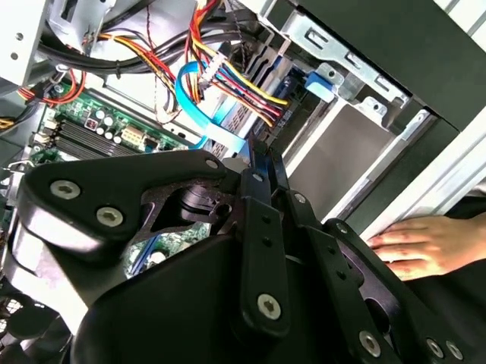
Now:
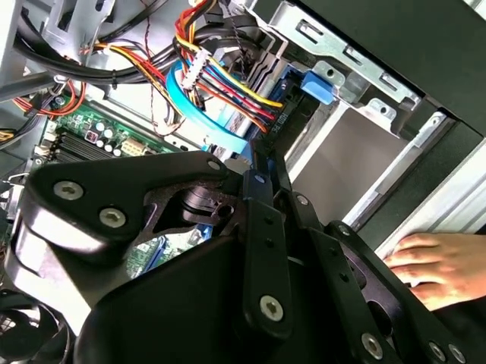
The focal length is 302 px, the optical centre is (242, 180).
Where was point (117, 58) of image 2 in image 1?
[119, 47]
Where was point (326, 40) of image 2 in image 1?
[331, 46]
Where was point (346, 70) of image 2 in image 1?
[345, 71]
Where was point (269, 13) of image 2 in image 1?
[281, 21]
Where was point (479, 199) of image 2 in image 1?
[452, 182]
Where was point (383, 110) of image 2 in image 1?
[376, 107]
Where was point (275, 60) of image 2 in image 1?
[277, 56]
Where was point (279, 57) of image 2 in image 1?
[281, 54]
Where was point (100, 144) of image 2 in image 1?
[100, 131]
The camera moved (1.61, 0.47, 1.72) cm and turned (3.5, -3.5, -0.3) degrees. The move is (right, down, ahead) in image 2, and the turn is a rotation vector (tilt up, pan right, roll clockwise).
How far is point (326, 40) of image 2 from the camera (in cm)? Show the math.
Match in image 1: (331, 46)
Lens distortion: small
With the camera's turn undone = (331, 46) rotated by (-3.5, 3.5, 0.3) degrees = (350, 66)
Disparity in y = 66 - 40 = 26 px
Pixels from centre = 66 - 180 = -114 px
Depth = (focal length · move down - pixels from centre · move ahead) / disparity = (302 · 0.47 - (-114) · 1.72) / 26 = (141.94 - (-196.08)) / 26 = 338.02 / 26 = 13.0 cm
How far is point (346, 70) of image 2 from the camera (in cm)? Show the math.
Match in image 1: (345, 71)
Lens distortion: small
With the camera's turn undone = (345, 71) rotated by (-3.5, 3.5, 0.3) degrees = (364, 90)
Disparity in y = 90 - 70 = 20 px
Pixels from centre = 90 - 180 = -90 px
Depth = (focal length · move down - pixels from centre · move ahead) / disparity = (302 · 0.47 - (-90) · 1.72) / 20 = (141.94 - (-154.8)) / 20 = 296.74 / 20 = 14.8 cm
